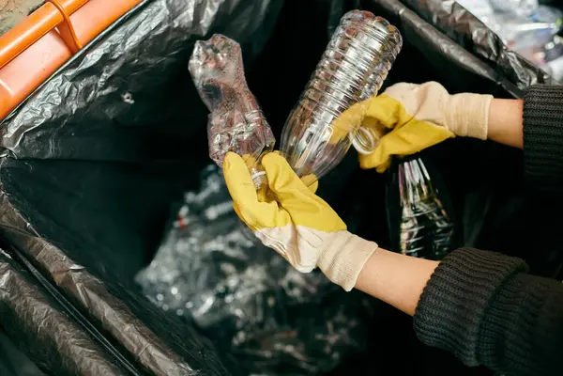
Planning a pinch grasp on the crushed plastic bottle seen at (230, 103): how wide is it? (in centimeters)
6
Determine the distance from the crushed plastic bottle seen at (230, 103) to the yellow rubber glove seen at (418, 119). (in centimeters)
23
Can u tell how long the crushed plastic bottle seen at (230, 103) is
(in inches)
8
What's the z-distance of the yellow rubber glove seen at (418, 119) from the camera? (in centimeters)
100
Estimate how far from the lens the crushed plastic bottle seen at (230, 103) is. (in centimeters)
101
